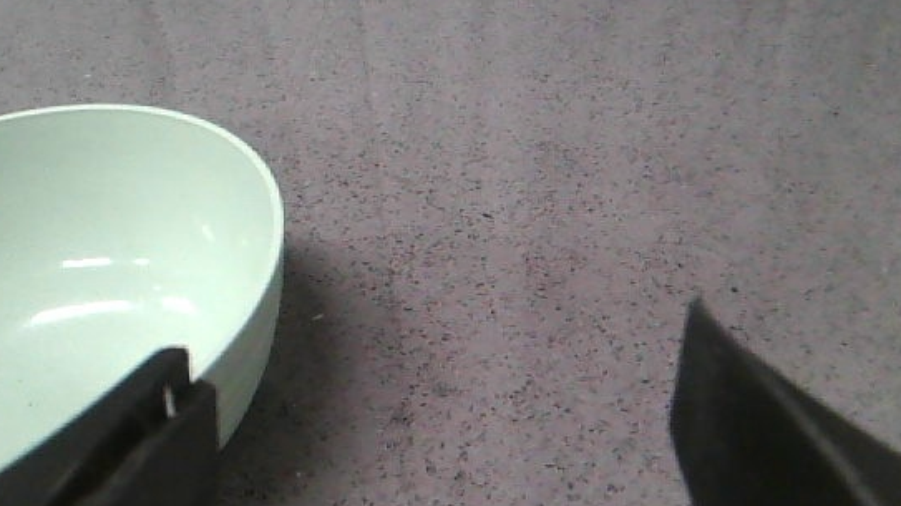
To be in line with the bowl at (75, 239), the fingertips should slide 0.164 m left.
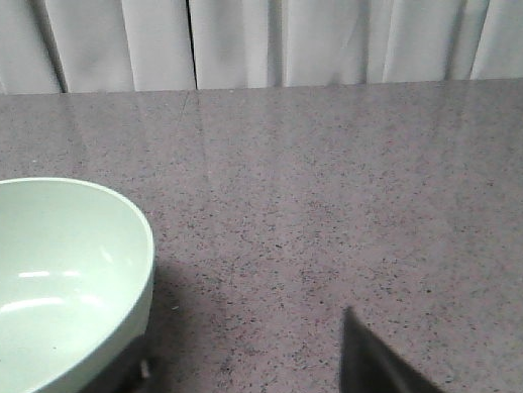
To be in line with the bowl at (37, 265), the fingertips should slide 0.158 m left.
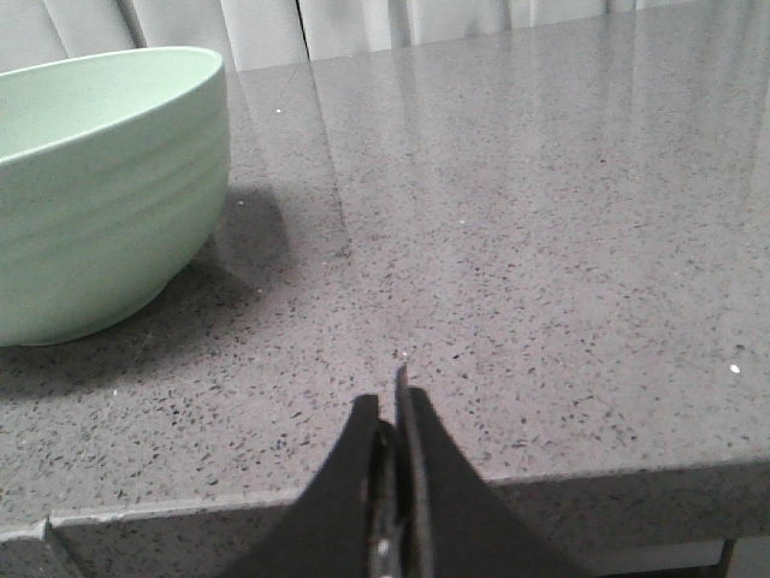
To be in line with the bowl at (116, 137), the fingertips should slide 0.094 m left.
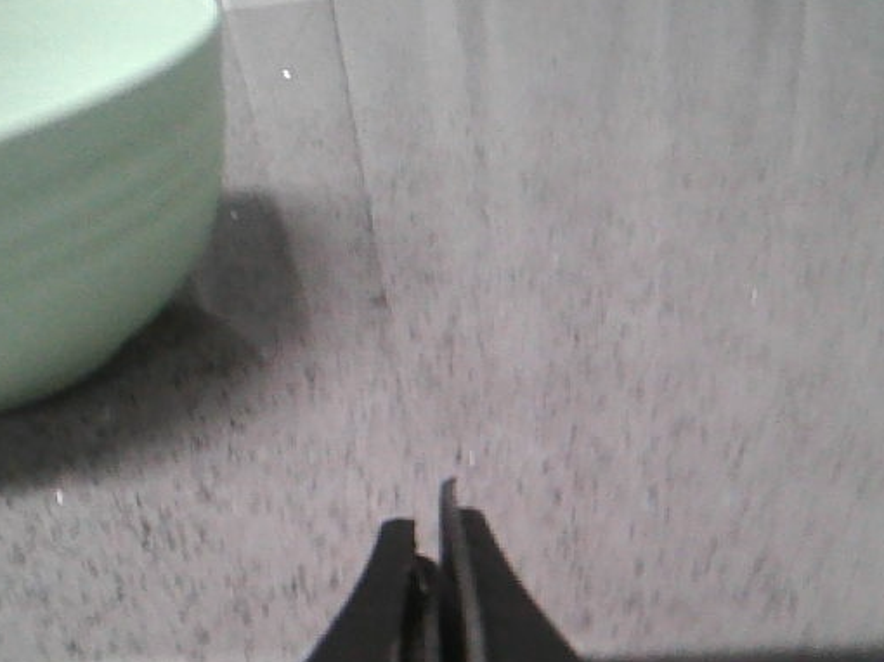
To be in line with the bowl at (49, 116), the fingertips should slide 0.089 m left.
